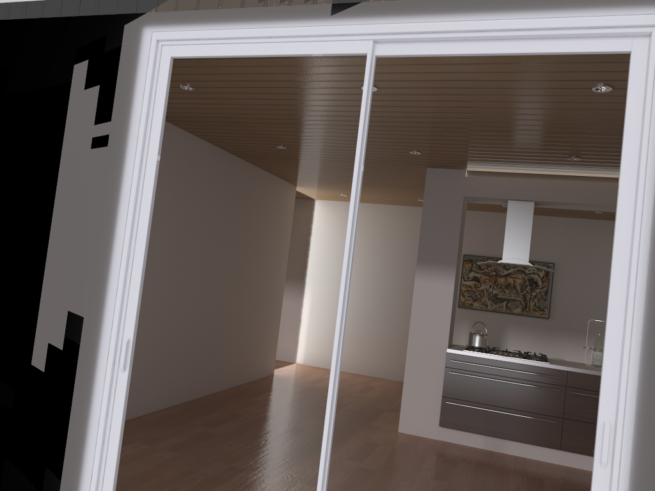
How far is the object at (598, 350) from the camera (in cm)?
547.3
